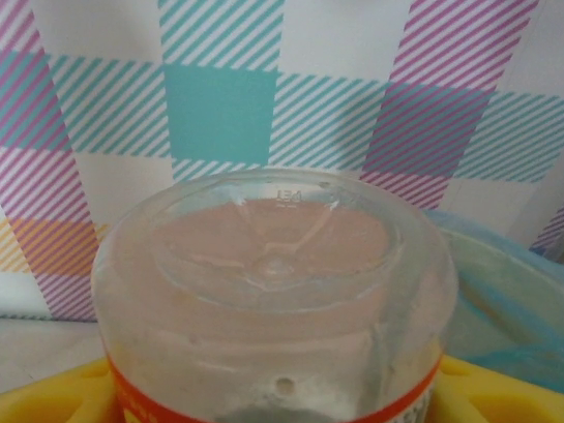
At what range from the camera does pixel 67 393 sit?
2.72 inches

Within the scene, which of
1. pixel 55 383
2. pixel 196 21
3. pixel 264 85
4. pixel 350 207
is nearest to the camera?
pixel 55 383

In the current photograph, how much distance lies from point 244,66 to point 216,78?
0.078 ft

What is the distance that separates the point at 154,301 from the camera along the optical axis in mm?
66

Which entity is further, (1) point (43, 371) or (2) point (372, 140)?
(1) point (43, 371)

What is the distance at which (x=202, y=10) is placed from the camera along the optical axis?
0.284 m

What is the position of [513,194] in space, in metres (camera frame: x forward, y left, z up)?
(0.408, -0.229, 0.016)

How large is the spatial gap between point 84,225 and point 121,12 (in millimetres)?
225

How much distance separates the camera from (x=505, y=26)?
0.299 meters

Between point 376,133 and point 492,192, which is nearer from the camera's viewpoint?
point 376,133

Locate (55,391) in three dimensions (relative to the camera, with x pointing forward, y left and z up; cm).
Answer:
(7.0, 4.0, -3.2)

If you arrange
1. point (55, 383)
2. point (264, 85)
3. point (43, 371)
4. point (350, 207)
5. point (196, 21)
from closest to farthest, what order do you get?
point (55, 383) < point (350, 207) < point (196, 21) < point (264, 85) < point (43, 371)

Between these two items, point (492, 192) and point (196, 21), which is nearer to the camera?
point (196, 21)

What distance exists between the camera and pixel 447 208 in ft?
1.365

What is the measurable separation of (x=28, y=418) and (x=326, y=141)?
1.044ft

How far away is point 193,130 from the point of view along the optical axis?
0.347 metres

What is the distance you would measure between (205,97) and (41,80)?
0.419ft

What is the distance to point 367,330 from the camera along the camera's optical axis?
0.062m

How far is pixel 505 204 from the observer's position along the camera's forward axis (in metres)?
0.416

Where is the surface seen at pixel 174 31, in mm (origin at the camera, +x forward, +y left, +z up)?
(292, 78, 130)

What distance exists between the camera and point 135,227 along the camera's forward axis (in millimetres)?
89

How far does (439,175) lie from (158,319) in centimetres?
37.1

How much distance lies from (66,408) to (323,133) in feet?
1.024
